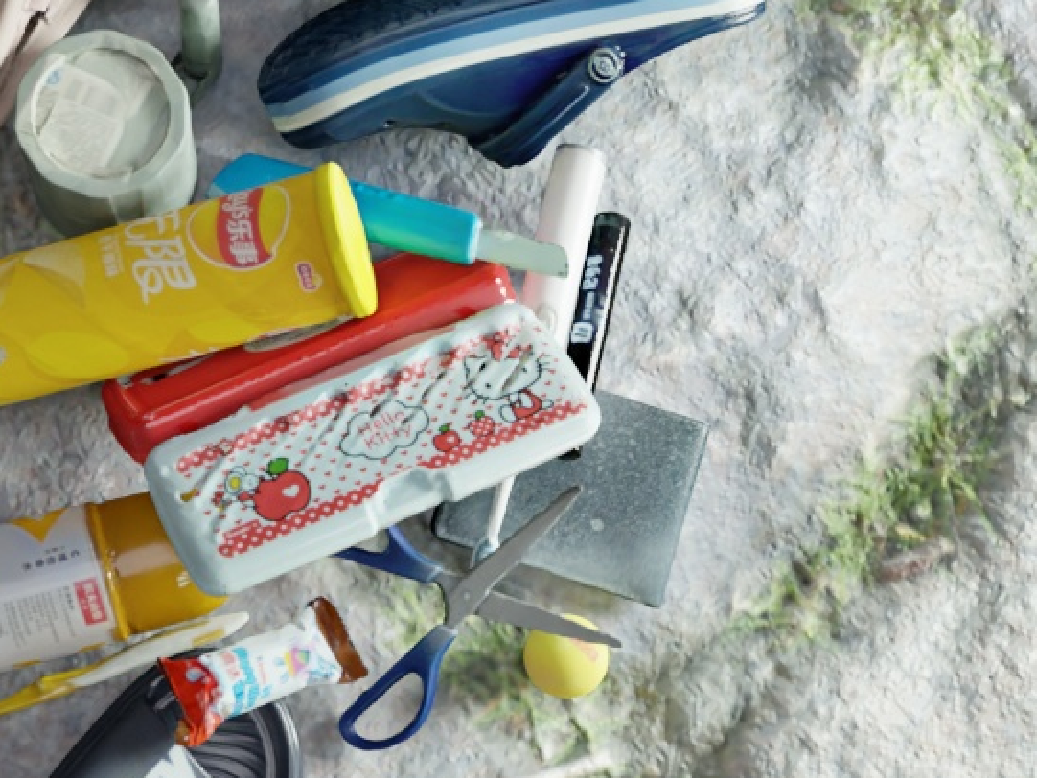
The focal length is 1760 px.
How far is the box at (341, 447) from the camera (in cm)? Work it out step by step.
Edge pixels: (158, 519), (558, 336)
Real size ≈ 20.3 cm
Apparent size = √((558 − 158)² + (519 − 336)²) = 440 px
Depth = focal length × real size ÷ apparent size = 1760 × 20.3 ÷ 440 = 81.2 cm
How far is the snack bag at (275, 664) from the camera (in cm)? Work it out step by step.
Edge pixels: (176, 733), (361, 657)
Real size ≈ 9.3 cm
Apparent size = √((361 − 176)² + (733 − 657)²) = 200 px
Depth = focal length × real size ÷ apparent size = 1760 × 9.3 ÷ 200 = 81.8 cm
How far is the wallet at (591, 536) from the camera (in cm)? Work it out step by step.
Edge pixels: (434, 512), (668, 584)
Real size ≈ 12.1 cm
Apparent size = √((668 − 434)² + (584 − 512)²) = 245 px
Depth = focal length × real size ÷ apparent size = 1760 × 12.1 ÷ 245 = 86.9 cm
